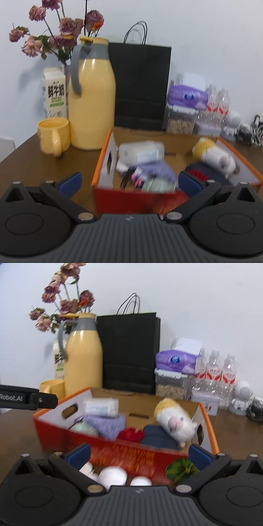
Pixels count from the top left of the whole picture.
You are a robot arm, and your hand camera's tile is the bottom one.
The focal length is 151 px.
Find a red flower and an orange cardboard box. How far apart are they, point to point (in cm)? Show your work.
Red flower: at (130, 434), depth ~ 26.5 cm
Orange cardboard box: at (120, 454), depth ~ 20.7 cm
Difference in the image plane ~ 2.4 cm
Depth difference = 26.5 - 20.7 = 5.8 cm
Distance = sqrt(difference in the image plane**2 + depth difference**2) = sqrt(2.4**2 + 5.8**2) = 6.3 cm
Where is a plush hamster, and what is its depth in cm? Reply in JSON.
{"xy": [176, 421], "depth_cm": 25.5}
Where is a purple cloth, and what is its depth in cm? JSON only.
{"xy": [107, 425], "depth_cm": 30.2}
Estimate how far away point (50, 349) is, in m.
0.735
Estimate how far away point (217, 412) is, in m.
0.509
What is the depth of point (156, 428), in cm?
30.9
